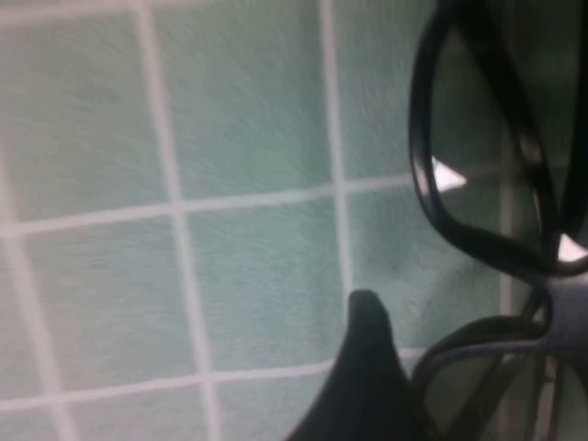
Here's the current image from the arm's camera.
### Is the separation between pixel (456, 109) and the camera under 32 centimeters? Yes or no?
Yes

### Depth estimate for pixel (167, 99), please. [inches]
5.0 inches

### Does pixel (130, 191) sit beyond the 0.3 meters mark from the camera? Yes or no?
No

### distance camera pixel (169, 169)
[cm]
13.1 centimeters

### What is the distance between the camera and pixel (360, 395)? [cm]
7.8 centimeters

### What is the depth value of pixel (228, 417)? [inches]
6.1 inches

